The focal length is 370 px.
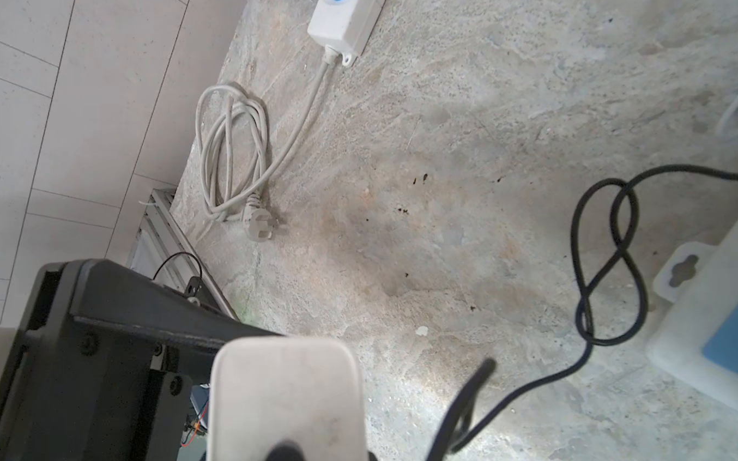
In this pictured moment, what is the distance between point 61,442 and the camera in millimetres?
92

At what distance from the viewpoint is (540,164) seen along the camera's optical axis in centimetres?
24.7

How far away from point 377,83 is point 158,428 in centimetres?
28.8

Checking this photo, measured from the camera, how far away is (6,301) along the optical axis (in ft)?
1.518

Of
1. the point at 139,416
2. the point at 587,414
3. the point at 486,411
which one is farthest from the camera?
the point at 486,411

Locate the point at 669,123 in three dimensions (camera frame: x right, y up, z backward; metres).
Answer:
(0.141, 0.047, -0.219)

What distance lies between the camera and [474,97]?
27.8 cm

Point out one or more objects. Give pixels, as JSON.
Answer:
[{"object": "black cable", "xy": [602, 262]}]

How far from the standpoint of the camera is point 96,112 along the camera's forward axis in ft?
1.493

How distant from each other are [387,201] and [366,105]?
0.086 m

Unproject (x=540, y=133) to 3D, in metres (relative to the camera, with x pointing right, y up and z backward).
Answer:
(0.098, 0.052, -0.250)

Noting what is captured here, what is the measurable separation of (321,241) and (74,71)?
399mm

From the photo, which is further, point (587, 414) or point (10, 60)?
point (10, 60)

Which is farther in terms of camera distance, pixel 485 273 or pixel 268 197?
pixel 268 197

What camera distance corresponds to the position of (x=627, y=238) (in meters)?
0.218

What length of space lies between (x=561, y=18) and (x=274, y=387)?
268 millimetres

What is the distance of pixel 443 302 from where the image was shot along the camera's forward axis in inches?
10.36

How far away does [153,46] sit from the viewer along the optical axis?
18.67 inches
